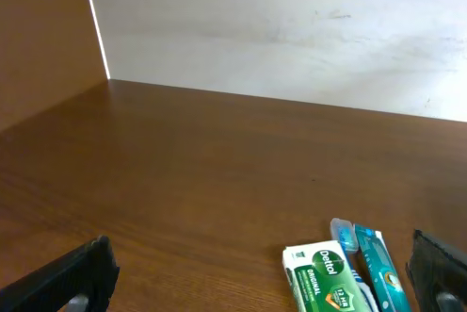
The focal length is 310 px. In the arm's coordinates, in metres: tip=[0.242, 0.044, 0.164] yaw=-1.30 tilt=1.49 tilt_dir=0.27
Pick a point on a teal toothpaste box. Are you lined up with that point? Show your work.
Teal toothpaste box: pixel (391, 296)
Spot straight below the gripper: below the image
Offset right in the image: about 0.107 m
Offset up in the image: about 0.085 m
Image right, in the arm's axes = (cos(yaw), sin(yaw)) = (cos(-1.30), sin(-1.30)) = (0.267, -0.964)
Image up, in the arm's axes = (-sin(yaw), cos(yaw)) = (0.964, 0.267)
Move = offset right * image right + offset up * image up = 0.107 * (0.267, -0.964) + 0.085 * (0.964, 0.267) = (0.111, -0.080) m
New position = tip + move = (0.242, 0.044) + (0.111, -0.080) = (0.353, -0.036) m
Distance to move = sqrt(0.111^2 + (-0.080)^2) = 0.137 m
Lined up (within 0.02 m)? 0.137 >= 0.02, so no
